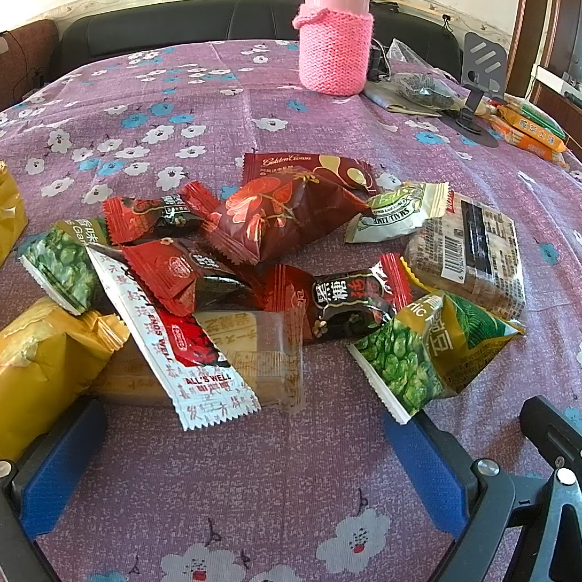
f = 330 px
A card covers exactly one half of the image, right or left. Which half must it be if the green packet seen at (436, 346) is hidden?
Right.
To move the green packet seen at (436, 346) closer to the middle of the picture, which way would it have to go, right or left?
Left.
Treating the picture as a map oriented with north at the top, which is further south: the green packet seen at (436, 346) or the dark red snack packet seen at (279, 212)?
The green packet.
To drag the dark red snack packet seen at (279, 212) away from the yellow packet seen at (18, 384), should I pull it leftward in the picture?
No.
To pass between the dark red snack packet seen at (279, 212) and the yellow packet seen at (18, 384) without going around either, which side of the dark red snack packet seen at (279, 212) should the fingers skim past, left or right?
Left.
